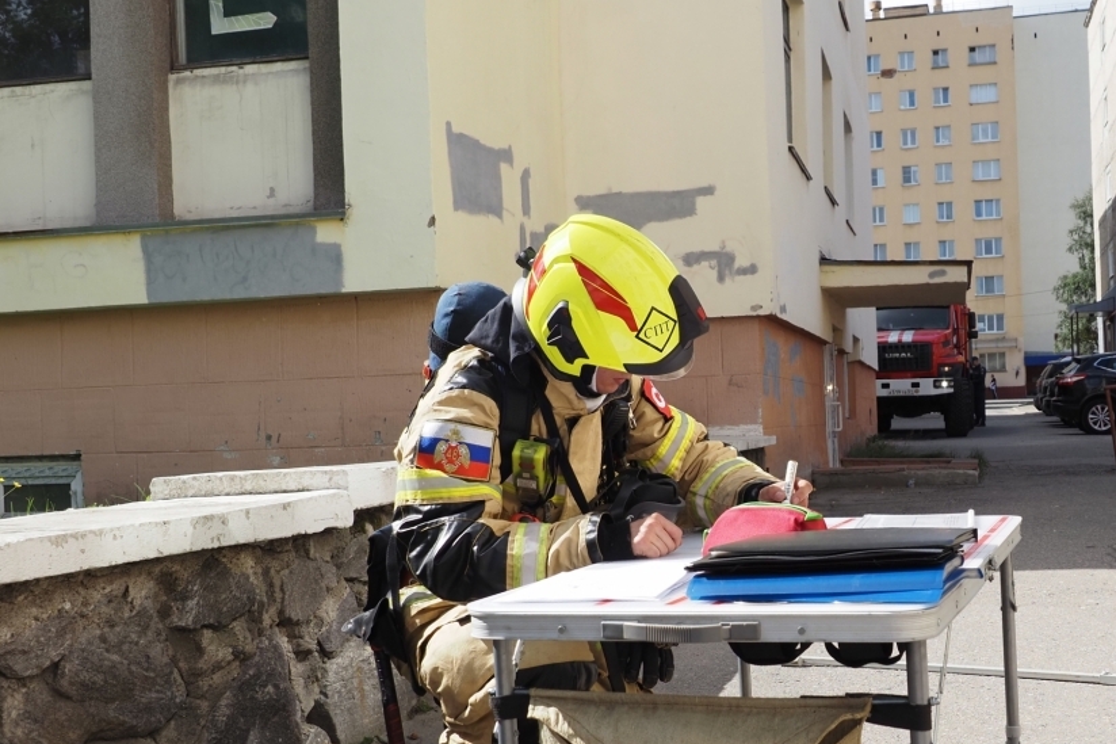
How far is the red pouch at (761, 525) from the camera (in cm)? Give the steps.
Edges: (703, 542), (822, 515)
True size ≈ 27.3 cm
Apparent size = √((822 − 703)² + (542 − 515)²) = 122 px
Focal length ≈ 1230 px
Depth = focal length × true size ÷ apparent size = 1230 × 27.3 ÷ 122 = 275.2 cm
